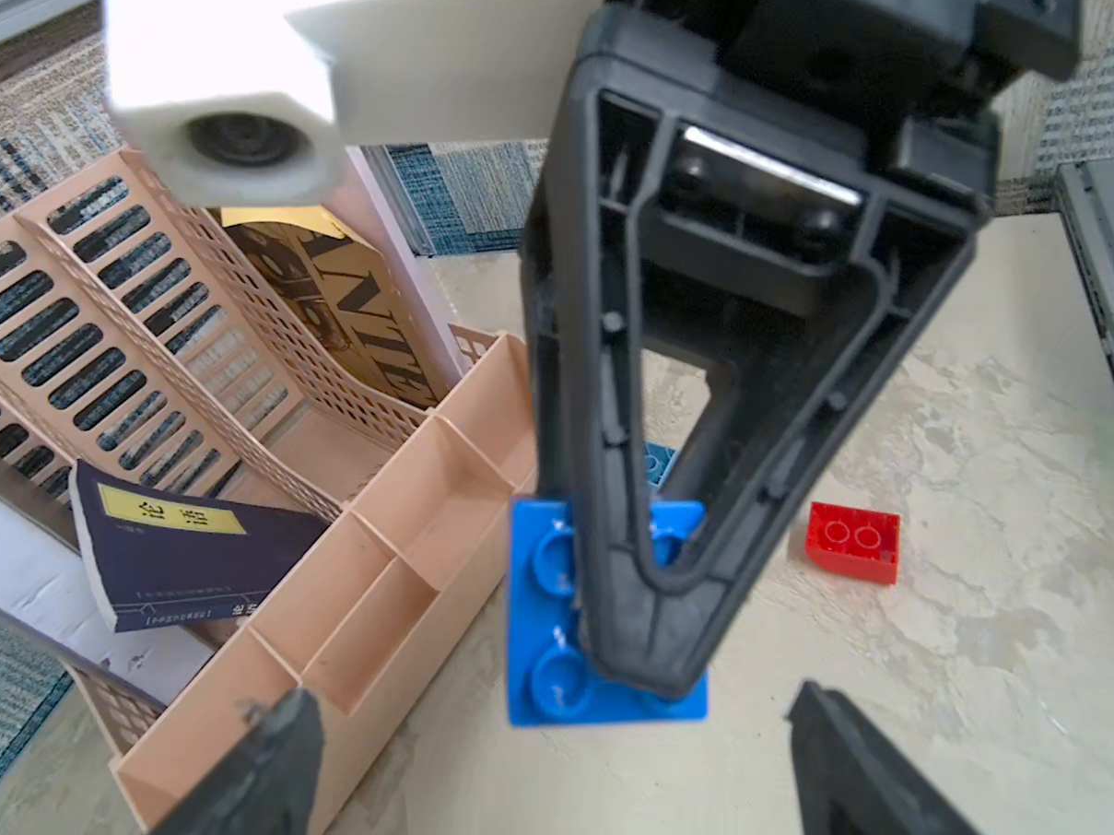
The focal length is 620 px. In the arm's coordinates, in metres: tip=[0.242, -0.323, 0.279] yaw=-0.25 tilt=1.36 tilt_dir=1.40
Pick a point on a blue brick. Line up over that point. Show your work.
Blue brick: pixel (544, 599)
Spot straight below the gripper: (570, 718)
Gap right in the picture ≈ -0.001 m
Gap up in the picture ≈ 0.012 m
Picture right, in the arm's axes = (cos(yaw), sin(yaw)) = (cos(-0.25), sin(-0.25)) = (0.969, -0.247)
Picture up, in the arm's axes = (-sin(yaw), cos(yaw)) = (0.247, 0.969)
Move = gap right * picture right + gap up * picture up = -0.001 * (0.969, -0.247) + 0.012 * (0.247, 0.969) = (0.002, 0.012) m
Goal = tip + move = (0.242, -0.323) + (0.002, 0.012) = (0.244, -0.311) m
Length of the move = sqrt(0.002^2 + 0.012^2) = 0.012 m
Lined up already (within 0.02 m)? 0.012 < 0.02, so yes
